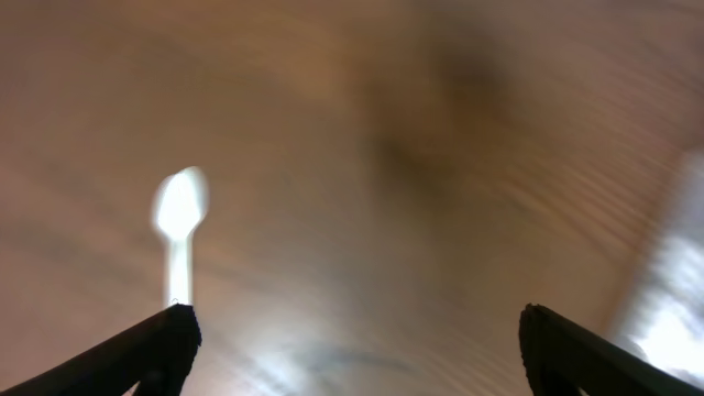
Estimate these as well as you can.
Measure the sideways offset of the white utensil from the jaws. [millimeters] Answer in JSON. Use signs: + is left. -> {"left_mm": 170}
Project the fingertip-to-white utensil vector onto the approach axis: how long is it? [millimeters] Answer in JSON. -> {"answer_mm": 235}
